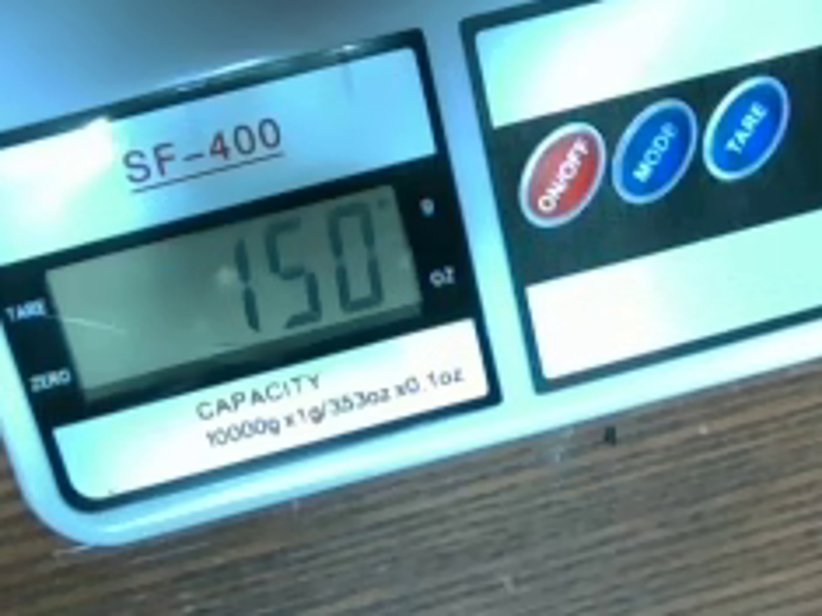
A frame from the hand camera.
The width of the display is 0.019 m.
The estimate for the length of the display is 0.051 m.
